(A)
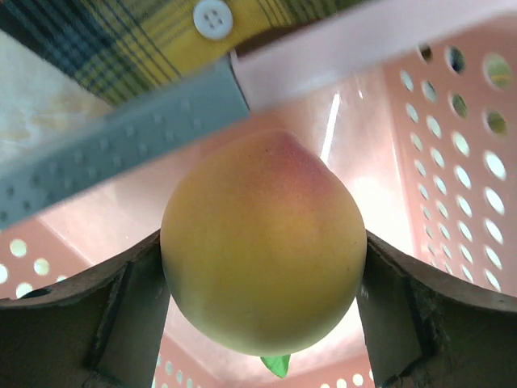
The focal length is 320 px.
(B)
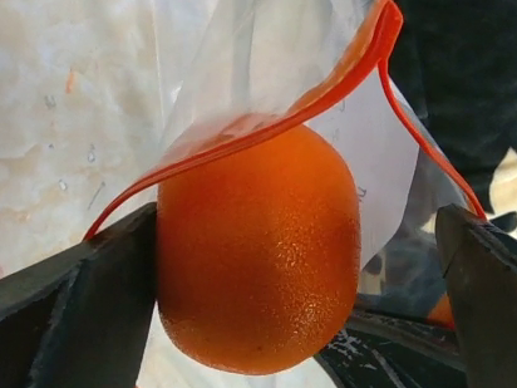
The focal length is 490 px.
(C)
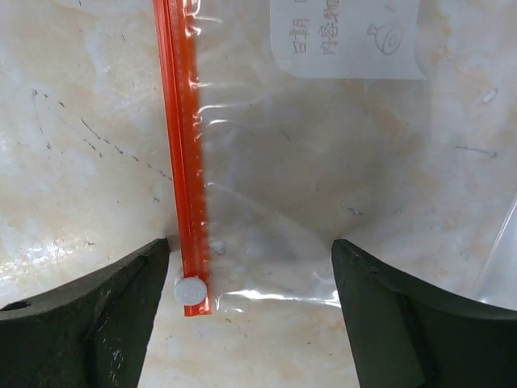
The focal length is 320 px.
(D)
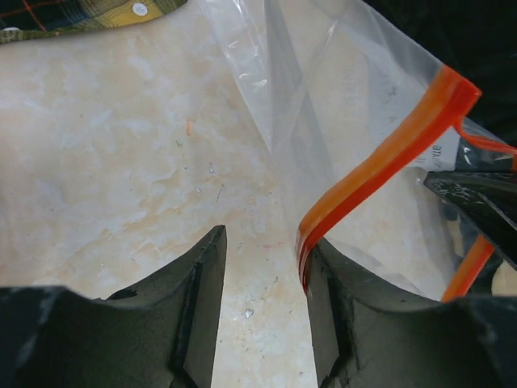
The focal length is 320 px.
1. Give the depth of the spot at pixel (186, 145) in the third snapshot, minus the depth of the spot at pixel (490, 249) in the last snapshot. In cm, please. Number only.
-6.9
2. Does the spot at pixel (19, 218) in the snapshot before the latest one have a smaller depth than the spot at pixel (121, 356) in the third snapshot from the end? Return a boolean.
false
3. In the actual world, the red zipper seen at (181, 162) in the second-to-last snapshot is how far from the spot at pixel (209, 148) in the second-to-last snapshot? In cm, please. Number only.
1.3
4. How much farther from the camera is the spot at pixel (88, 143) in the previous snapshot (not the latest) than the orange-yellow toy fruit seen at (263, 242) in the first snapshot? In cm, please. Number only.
3.5
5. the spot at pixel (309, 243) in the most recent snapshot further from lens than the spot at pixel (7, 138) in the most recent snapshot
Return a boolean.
false
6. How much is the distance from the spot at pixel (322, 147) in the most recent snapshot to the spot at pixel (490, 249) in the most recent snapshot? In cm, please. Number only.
20.9
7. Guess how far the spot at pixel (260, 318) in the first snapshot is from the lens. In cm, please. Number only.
9.6
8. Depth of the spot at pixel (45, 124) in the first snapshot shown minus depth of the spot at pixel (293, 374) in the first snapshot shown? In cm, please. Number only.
-14.4
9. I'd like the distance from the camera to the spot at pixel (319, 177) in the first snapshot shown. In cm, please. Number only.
10.3
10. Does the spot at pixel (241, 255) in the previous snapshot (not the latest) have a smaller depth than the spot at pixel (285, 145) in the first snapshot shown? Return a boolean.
false
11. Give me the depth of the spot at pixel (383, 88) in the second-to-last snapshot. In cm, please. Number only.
11.9
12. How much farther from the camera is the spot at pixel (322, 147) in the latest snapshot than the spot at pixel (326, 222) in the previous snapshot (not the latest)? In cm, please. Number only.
22.7
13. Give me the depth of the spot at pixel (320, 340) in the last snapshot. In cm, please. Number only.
11.0
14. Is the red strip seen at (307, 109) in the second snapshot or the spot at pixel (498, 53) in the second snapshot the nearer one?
red strip seen at (307, 109) in the second snapshot
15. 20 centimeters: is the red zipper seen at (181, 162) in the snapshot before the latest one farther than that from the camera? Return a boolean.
false
